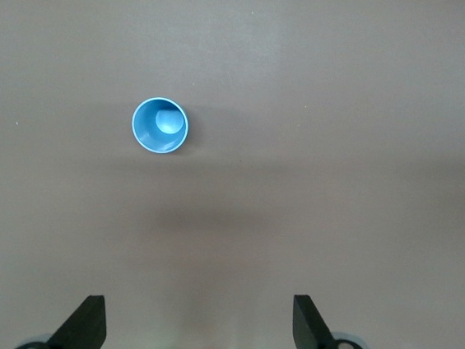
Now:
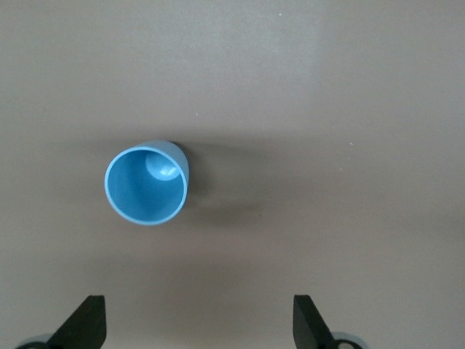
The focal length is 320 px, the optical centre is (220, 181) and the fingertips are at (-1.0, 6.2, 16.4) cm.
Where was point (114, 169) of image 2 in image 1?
[139, 113]
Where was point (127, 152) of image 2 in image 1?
[149, 101]
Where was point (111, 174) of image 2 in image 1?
[136, 116]
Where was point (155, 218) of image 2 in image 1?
[164, 149]
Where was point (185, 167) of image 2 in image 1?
[186, 117]
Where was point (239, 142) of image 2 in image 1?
[224, 105]
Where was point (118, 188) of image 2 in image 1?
[140, 127]
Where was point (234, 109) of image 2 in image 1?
[221, 80]
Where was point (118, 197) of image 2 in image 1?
[140, 133]
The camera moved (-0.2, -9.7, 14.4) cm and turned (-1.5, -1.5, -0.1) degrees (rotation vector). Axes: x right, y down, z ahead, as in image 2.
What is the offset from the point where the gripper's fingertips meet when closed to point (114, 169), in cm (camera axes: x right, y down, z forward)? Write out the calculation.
Same point in image 1: (139, 113)
Lens distortion: small
With the camera's turn undone = (139, 113) rotated by (1.5, 1.5, 0.1) degrees = (148, 105)
Parallax in y = 105 - 169 = -64 px
Pixels from centre = 105 - 181 = -76 px
Depth = (focal length · move down - pixels from centre · move ahead) / parallax = (320 · (-9.7) - (-76) · 14.4) / (-64) = (-3104 - (-1094.4)) / (-64) = -2009.6 / (-64) = 31.4 cm
Right of the camera = (x - centre x) · depth / focal length = (114 - 220) · 31.4 / 320 = -10.4 cm
Down from the camera = (y - centre y) · depth / focal length = (169 - 181) · 31.4 / 320 = -1.2 cm
From the fingertips = (right, down, depth) - fingertips = (-10.4, -1.2, 31.4) - (-1.0, 6.2, 16.4) = (-9.4, -7.4, 15.0) cm
Between the fingers? no
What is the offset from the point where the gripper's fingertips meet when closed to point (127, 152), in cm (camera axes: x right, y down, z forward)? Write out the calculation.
Same point in image 1: (149, 101)
Lens distortion: small
With the camera's turn undone = (149, 101) rotated by (1.5, 1.5, 0.1) degrees = (157, 92)
Parallax in y = 92 - 152 = -60 px
Pixels from centre = 92 - 181 = -89 px
Depth = (focal length · move down - pixels from centre · move ahead) / parallax = (320 · (-9.7) - (-89) · 14.4) / (-60) = (-3104 - (-1281.6)) / (-60) = -1822.4 / (-60) = 30.4 cm
Right of the camera = (x - centre x) · depth / focal length = (127 - 220) · 30.4 / 320 = -8.8 cm
Down from the camera = (y - centre y) · depth / focal length = (152 - 181) · 30.4 / 320 = -2.8 cm
From the fingertips = (right, down, depth) - fingertips = (-8.8, -2.8, 30.4) - (-1.0, 6.2, 16.4) = (-7.8, -9.0, 14.0) cm
Between the fingers? no
